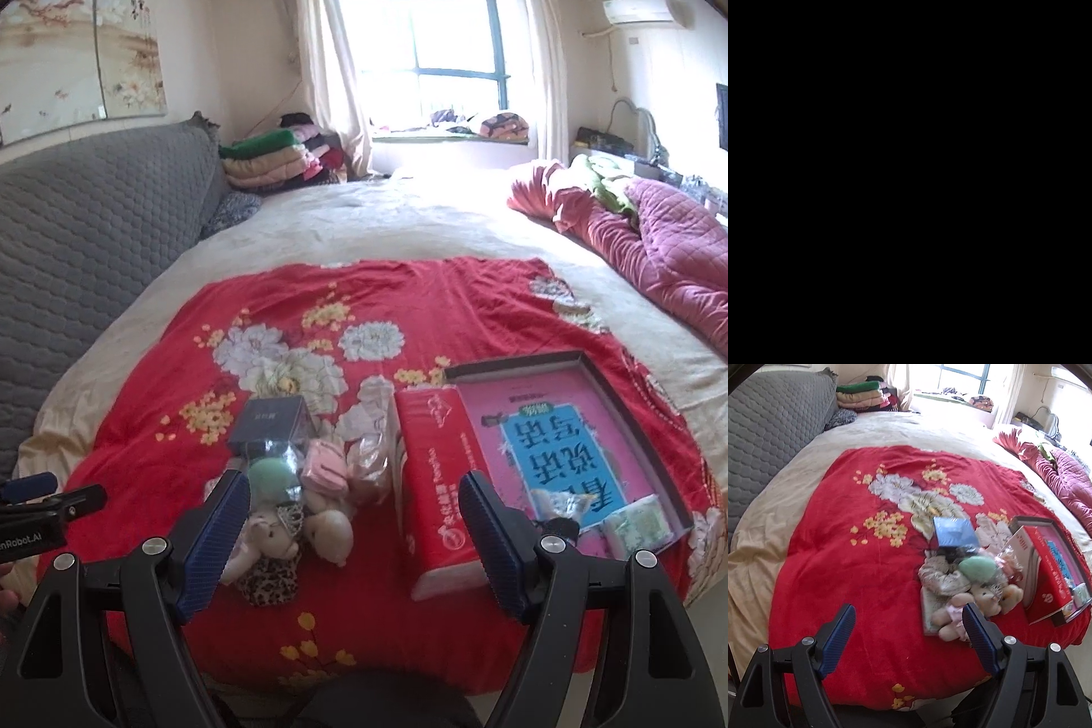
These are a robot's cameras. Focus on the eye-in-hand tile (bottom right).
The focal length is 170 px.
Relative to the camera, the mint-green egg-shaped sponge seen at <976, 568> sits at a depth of 0.241 m.
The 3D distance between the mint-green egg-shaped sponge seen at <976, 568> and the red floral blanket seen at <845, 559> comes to 0.218 m.
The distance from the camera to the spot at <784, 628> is 0.196 m.
